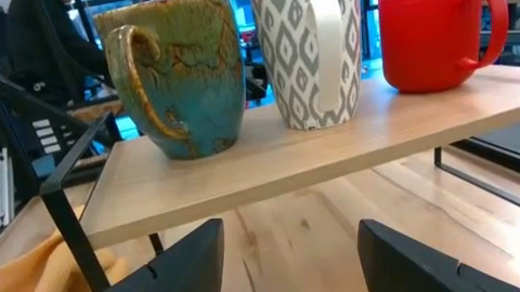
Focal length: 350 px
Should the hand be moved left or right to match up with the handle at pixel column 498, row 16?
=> Right.
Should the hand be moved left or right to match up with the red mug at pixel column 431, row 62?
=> Right.
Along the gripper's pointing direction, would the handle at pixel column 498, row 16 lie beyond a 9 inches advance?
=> No.
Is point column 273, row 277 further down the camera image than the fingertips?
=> Yes.
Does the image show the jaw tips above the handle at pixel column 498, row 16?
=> No.
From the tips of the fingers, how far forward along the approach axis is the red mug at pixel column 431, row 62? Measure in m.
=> About 0.214 meters.
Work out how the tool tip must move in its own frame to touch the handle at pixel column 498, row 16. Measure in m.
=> 0.158 meters right, 0.076 meters up and 0.184 meters forward.
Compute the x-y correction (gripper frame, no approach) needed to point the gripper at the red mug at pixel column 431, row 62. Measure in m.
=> 0.126 meters right and 0.042 meters up.
